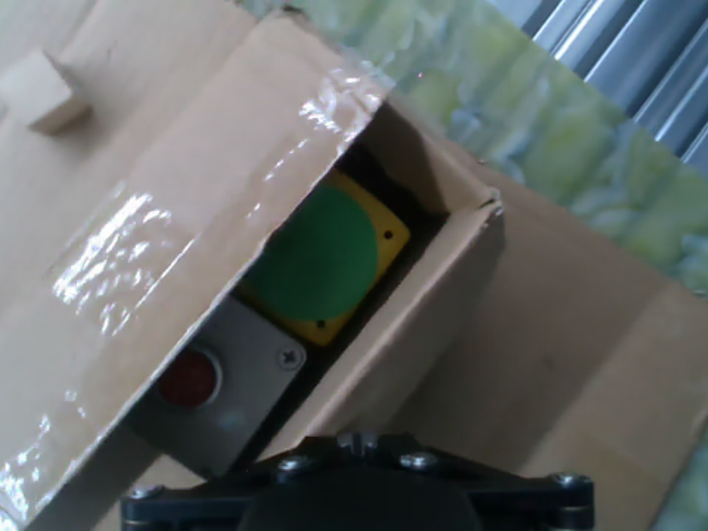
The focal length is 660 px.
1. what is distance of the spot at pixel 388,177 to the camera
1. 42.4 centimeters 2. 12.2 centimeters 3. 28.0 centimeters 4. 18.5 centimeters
3
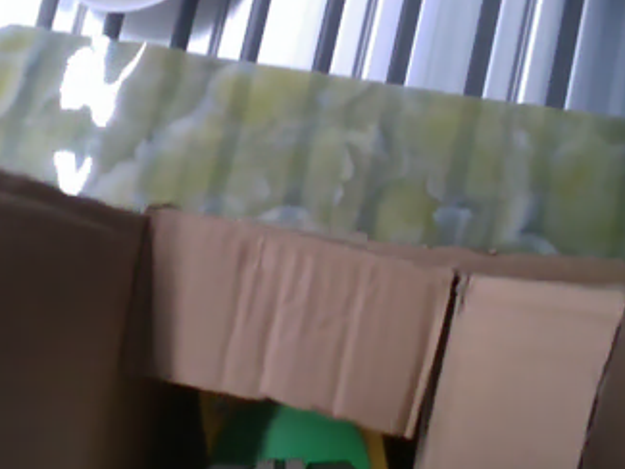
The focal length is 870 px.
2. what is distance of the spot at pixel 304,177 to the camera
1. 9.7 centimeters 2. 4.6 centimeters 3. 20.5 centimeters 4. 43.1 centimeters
4
